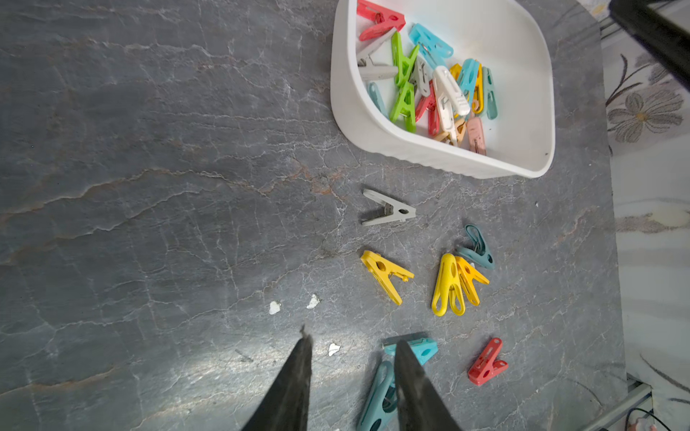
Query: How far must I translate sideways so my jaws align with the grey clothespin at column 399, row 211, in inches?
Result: 1.8 right
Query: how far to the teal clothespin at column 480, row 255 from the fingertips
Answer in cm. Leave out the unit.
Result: 22.5
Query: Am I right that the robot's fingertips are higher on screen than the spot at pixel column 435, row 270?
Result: no
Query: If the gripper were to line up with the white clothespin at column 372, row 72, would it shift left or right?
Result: right
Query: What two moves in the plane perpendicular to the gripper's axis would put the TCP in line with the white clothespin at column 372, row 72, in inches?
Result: 0.8 right, 3.8 up
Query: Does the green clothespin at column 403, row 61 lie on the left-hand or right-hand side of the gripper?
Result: right
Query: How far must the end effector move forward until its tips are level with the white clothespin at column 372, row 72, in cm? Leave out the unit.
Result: 17.9
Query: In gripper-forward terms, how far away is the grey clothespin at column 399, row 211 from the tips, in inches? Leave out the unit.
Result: 5.5
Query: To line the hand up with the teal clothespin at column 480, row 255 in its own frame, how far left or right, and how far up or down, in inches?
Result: 5.7 right, 2.8 down
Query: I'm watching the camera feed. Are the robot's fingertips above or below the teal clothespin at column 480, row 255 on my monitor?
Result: below
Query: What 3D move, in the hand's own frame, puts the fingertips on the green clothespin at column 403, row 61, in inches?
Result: 2.1 right, 4.1 up, 8.3 forward
